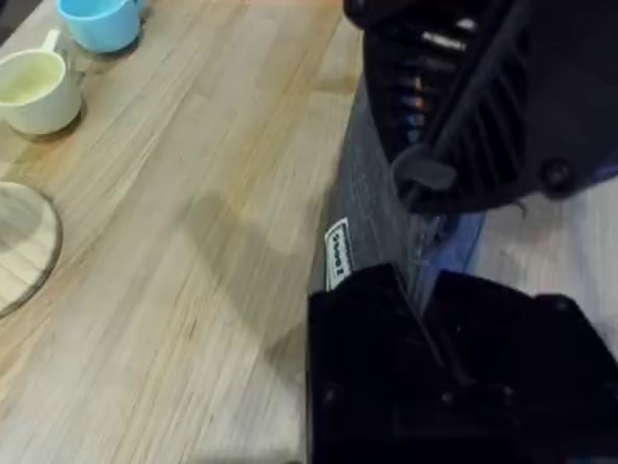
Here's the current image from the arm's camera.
depth at the surface at x=541, y=277 - 27.5 centimeters.
the surface at x=371, y=97 depth value - 15.9 centimeters.
distance from camera to the surface at x=309, y=89 - 35.8 centimeters.
distance to the surface at x=349, y=67 minus distance to the surface at x=398, y=299 - 21.0 centimeters.
measured depth of the surface at x=435, y=174 - 14.8 centimeters.
the surface at x=371, y=97 to the surface at x=18, y=285 dist - 23.6 centimeters.
the surface at x=18, y=285 distance from lens - 27.2 centimeters.
